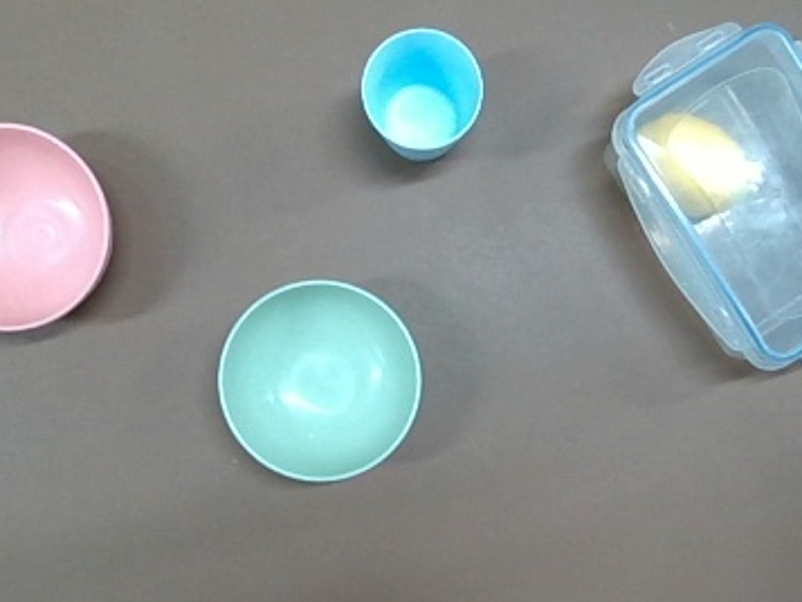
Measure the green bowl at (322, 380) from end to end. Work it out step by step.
Real size ≈ 13.8 cm
Opposite edges: (219, 381), (421, 381)
Apparent size = 421 - 219 = 202 px
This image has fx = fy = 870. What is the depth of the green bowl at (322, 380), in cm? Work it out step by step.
Depth = focal length × real size / apparent size = 870 × 13.8 / 202 = 59.4 cm
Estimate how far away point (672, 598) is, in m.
0.655
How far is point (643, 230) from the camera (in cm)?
64.3
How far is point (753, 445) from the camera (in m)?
0.652
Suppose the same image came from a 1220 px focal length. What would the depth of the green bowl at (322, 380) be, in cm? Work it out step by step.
Depth = focal length × real size / apparent size = 1220 × 13.8 / 202 = 83.3 cm
